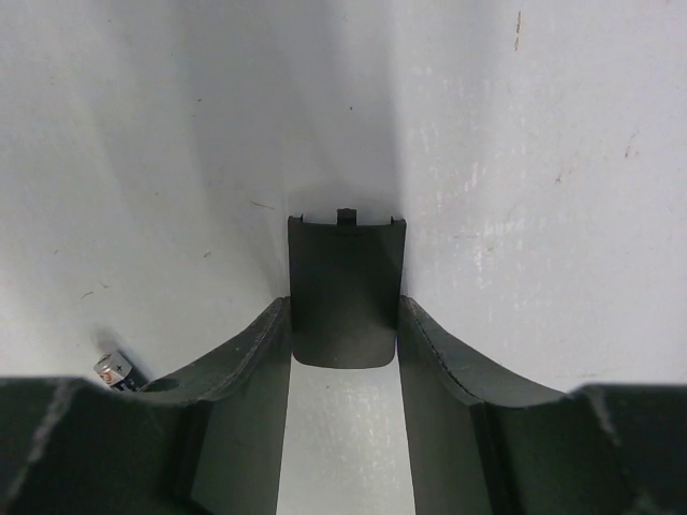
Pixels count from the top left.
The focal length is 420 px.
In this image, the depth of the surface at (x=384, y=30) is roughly 11.5 centimetres.
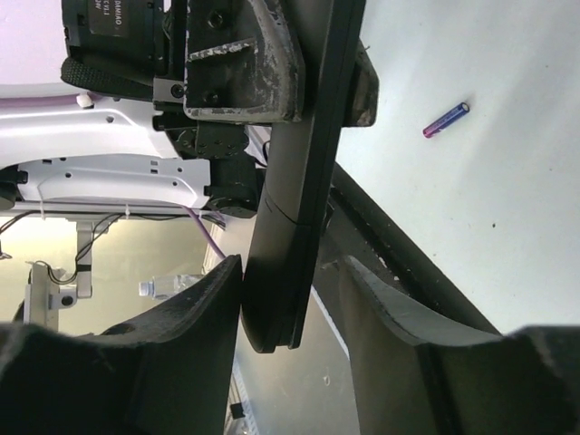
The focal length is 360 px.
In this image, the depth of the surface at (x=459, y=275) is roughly 29.9 centimetres.
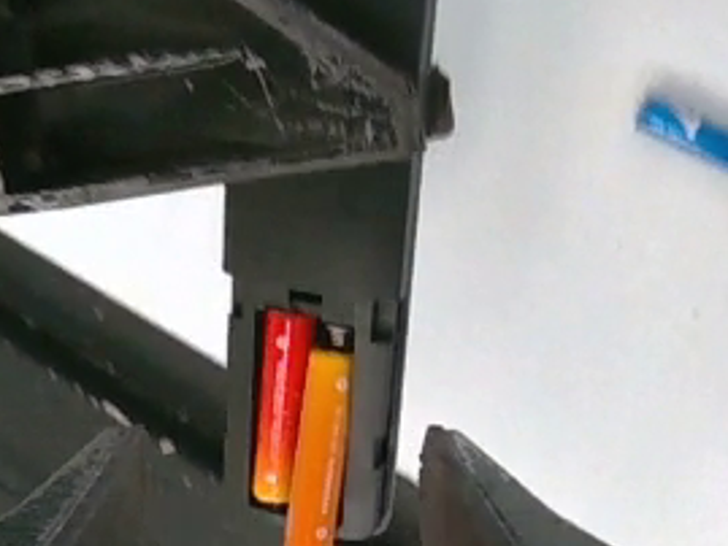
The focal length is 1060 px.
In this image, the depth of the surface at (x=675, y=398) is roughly 34.6 centimetres.
